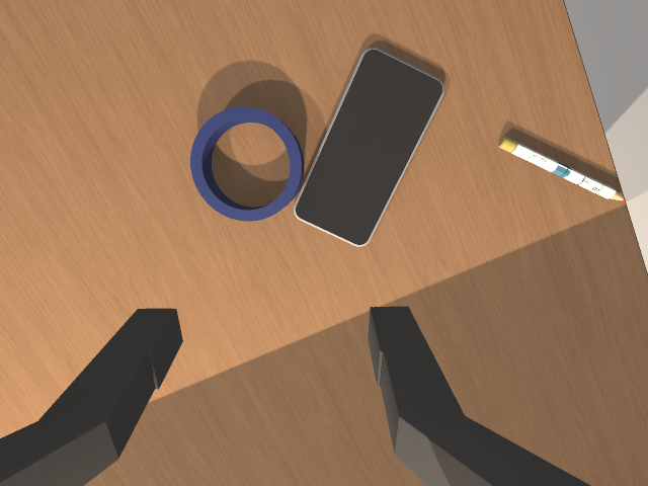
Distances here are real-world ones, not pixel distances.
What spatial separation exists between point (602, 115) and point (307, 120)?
1.184m

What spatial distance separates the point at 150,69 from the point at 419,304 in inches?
12.90

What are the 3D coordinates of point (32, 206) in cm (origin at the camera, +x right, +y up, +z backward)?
(-28.1, 3.6, -34.9)

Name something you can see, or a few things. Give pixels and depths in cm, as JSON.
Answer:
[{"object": "pencil", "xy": [559, 168], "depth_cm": 31.4}, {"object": "phone", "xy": [368, 147], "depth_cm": 31.8}]

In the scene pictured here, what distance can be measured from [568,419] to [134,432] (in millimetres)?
462

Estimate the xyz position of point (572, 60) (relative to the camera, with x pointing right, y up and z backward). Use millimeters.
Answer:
(209, 154, -304)

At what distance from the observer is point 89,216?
1.146ft

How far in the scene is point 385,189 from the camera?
325 mm

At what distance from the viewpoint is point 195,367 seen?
0.378 meters

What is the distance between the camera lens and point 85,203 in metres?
0.347

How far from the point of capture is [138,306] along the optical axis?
0.367 meters

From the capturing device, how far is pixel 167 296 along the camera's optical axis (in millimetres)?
363

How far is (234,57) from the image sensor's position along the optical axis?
31.4 centimetres

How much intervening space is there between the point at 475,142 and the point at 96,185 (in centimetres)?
35.2

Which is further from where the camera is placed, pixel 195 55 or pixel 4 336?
pixel 4 336

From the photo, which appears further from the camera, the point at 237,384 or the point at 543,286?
the point at 237,384

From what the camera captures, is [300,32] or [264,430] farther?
[264,430]

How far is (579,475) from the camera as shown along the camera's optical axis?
38.7 cm
